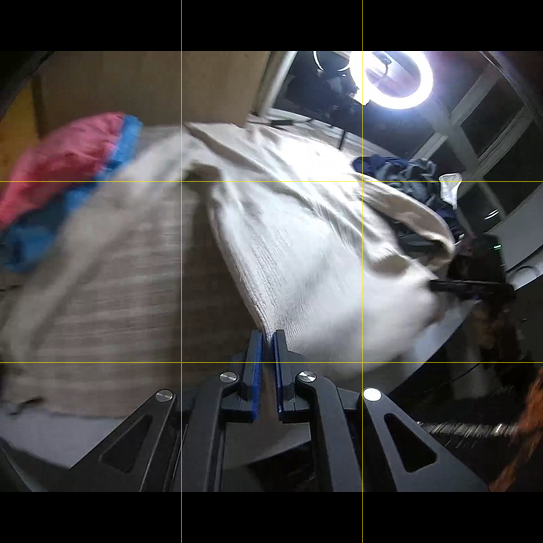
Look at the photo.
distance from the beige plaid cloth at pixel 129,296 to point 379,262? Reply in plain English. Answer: It comes to 11.7 inches.
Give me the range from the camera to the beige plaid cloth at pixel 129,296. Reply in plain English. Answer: The beige plaid cloth at pixel 129,296 sits about 6.6 inches away.
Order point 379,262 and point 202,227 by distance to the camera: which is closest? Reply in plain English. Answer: Point 202,227, I think.
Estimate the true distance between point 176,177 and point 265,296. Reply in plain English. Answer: My estimate is 8.3 inches.
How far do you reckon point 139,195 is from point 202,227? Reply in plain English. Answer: Roughly 3.9 inches.
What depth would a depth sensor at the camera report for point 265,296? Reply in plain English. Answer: Close to 5.9 inches.
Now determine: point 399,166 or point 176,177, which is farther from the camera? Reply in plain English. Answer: The more distant is point 399,166.
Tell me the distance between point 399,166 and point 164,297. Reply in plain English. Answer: 20.3 inches or so.
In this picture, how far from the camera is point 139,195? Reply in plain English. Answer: Roughly 8.0 inches from the viewpoint.
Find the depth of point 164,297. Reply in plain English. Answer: The depth is 7.0 inches.
